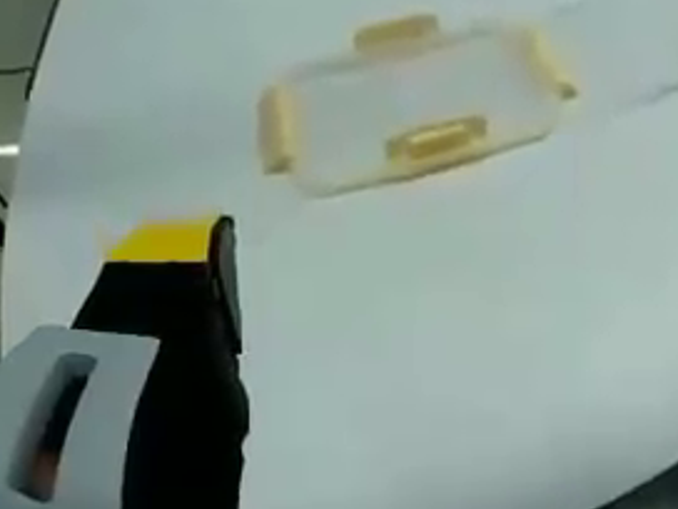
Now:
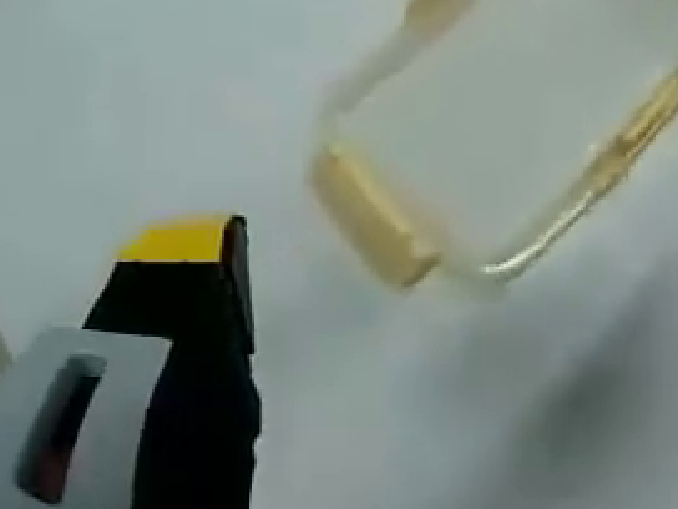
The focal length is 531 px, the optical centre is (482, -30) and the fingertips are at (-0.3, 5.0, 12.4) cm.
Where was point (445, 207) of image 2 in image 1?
[314, 148]
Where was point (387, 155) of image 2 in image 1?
[305, 112]
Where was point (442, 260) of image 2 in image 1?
[293, 169]
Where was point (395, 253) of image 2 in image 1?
[273, 152]
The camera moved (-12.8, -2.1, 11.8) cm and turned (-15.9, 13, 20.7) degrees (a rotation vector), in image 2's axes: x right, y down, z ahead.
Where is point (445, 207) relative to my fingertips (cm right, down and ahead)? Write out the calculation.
Match in image 1: (314, 148)
Lens distortion: large, but it has little effect on this depth
Corrected for the turn = (314, 148) rotated by (15.9, -13, -20.7) degrees = (240, 75)
Parallax in x = 240 - 445 = -205 px
Pixels from centre = 240 - 482 = -242 px
Depth = (focal length * move right - pixels from centre * move ahead) / parallax = (531 * (-12.8) - (-242) * 11.8) / (-205) = (-6796.8 - (-2855.6)) / (-205) = -3941.2 / (-205) = 19.2 cm
Right of the camera ~ -1.4 cm
Down from the camera ~ 9.2 cm
Offset = (right, down, depth) - fingertips = (-1.4, 9.2, 19.2) - (-0.3, 5.0, 12.4) = (-1.1, 4.2, 6.8) cm
Would closing now pinch that exact spot? no
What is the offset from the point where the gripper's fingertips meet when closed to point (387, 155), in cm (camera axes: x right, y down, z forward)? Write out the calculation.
Match in image 1: (305, 112)
Lens distortion: large, but it has little effect on this depth
Corrected for the turn = (305, 112) rotated by (15.9, -13, -20.7) degrees = (214, 47)
Parallax in x = 214 - 387 = -173 px
Pixels from centre = 214 - 482 = -268 px
Depth = (focal length * move right - pixels from centre * move ahead) / parallax = (531 * (-12.8) - (-268) * 11.8) / (-173) = (-6796.8 - (-3162.4)) / (-173) = -3634.4 / (-173) = 21.0 cm
Right of the camera ~ -4.0 cm
Down from the camera ~ 7.8 cm
Offset = (right, down, depth) - fingertips = (-4.0, 7.8, 21.0) - (-0.3, 5.0, 12.4) = (-3.7, 2.8, 8.6) cm
Would closing now pinch that exact spot? no
